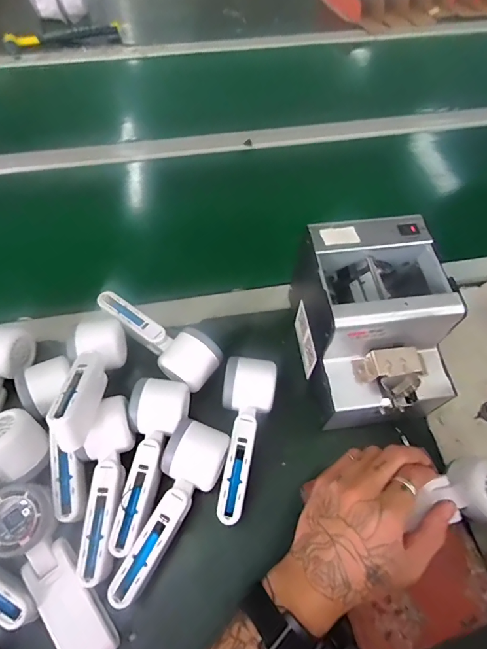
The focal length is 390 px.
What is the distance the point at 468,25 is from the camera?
104.8 cm

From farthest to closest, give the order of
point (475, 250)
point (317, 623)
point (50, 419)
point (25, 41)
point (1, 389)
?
point (475, 250) → point (25, 41) → point (1, 389) → point (50, 419) → point (317, 623)

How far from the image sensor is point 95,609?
34.3 cm

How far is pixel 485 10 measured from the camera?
101.0 cm

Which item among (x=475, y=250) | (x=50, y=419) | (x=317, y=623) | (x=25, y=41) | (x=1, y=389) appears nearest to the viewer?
(x=317, y=623)

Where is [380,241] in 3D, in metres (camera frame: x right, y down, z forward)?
(0.136, -0.083, 0.392)

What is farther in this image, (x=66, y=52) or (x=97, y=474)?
(x=66, y=52)

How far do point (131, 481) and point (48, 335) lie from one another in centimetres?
21.5

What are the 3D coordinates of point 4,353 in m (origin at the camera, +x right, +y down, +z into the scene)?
(-0.259, 0.032, 0.428)

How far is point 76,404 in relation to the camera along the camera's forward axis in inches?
13.96

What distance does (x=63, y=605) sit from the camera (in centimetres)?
34.1

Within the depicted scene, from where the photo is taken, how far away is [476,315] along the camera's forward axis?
518 mm

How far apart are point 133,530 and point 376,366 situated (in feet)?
0.895

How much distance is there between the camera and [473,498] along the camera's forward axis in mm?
349

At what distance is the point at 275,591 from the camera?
0.317 meters

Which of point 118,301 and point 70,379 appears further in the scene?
point 118,301

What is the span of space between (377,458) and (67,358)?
0.332 metres

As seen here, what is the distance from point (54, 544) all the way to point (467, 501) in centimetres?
37.7

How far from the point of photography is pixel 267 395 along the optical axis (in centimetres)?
42.6

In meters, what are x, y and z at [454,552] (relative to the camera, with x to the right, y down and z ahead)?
(0.193, 0.208, 0.360)

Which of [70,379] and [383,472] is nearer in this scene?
[383,472]

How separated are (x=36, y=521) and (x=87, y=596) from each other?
0.079 metres

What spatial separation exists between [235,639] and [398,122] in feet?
2.967
